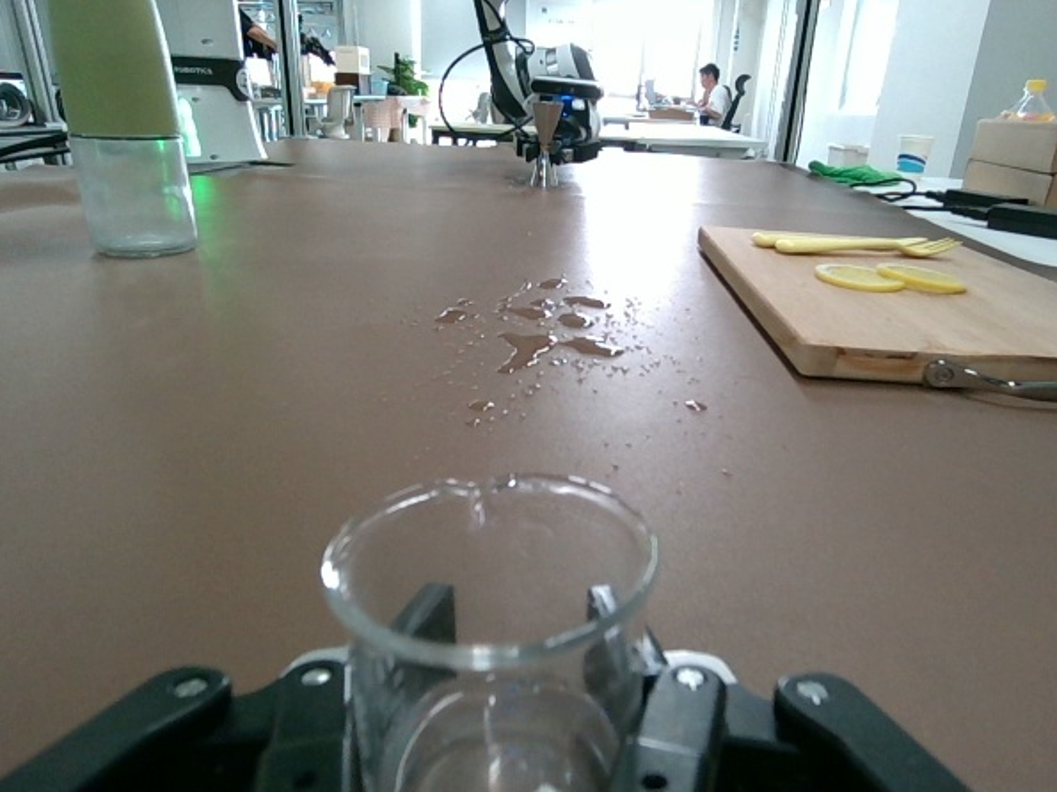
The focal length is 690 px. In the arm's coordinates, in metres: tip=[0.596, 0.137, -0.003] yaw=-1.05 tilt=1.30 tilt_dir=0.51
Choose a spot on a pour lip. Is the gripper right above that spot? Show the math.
Pour lip: at (476, 505)
Spot straight below the gripper: (527, 618)
Error right in the picture ≈ -0.011 m
Error up in the picture ≈ -0.002 m
Picture right, in the arm's axes = (cos(yaw), sin(yaw)) = (cos(-1.05), sin(-1.05)) = (0.498, -0.867)
Picture up, in the arm's axes = (-sin(yaw), cos(yaw)) = (0.867, 0.498)
Move = error right × picture right + error up × picture up = -0.011 × (0.498, -0.867) + (-0.002) × (0.867, 0.498) = (-0.007, 0.009) m
Target = tip + move = (0.596, 0.137) + (-0.007, 0.009) = (0.589, 0.146) m
Distance to move = √((-0.007)² + 0.009²) = 0.011 m
Lined up (within 0.02 m)? 0.011 < 0.02, so yes
